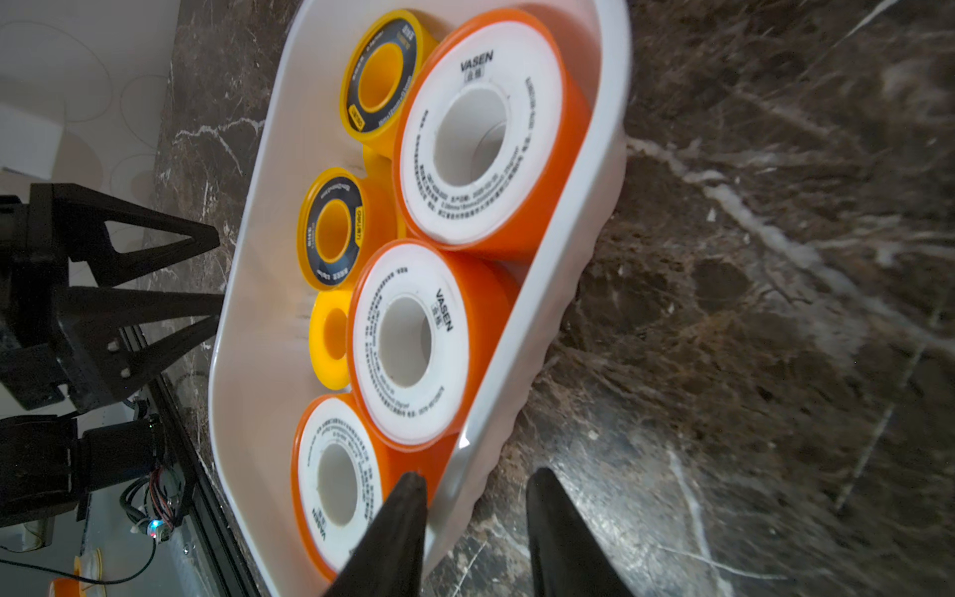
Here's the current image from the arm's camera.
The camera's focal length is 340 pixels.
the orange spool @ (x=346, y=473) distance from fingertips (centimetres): 9
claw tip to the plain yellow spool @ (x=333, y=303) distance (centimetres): 13
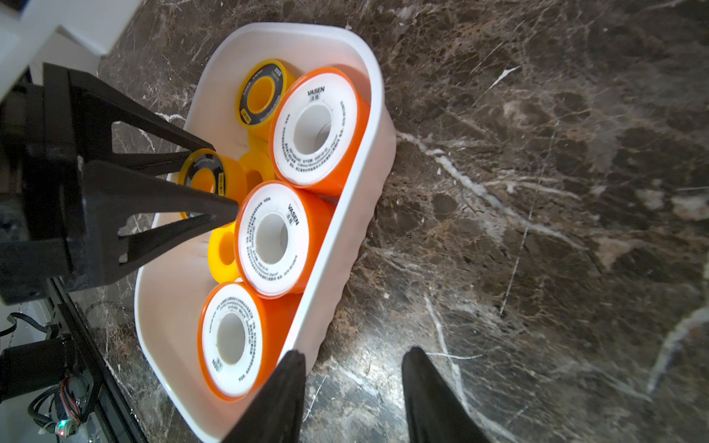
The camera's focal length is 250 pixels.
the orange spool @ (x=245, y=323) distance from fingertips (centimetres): 10
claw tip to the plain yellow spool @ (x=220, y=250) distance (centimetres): 18
